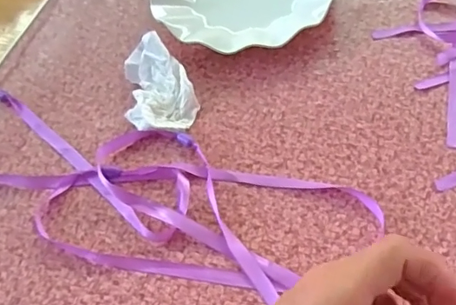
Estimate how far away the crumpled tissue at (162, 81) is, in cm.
43.4
